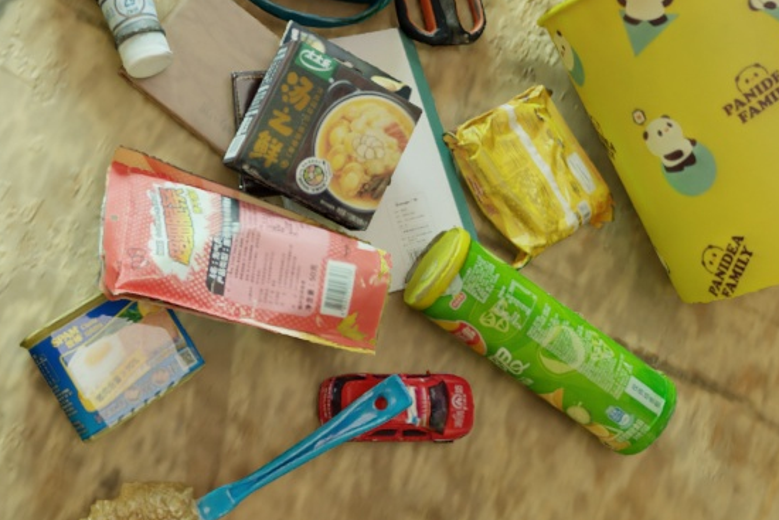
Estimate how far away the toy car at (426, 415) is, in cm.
95.6
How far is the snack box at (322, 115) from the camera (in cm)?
96.4
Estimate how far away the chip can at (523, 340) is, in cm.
98.5
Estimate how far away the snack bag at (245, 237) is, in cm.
91.3
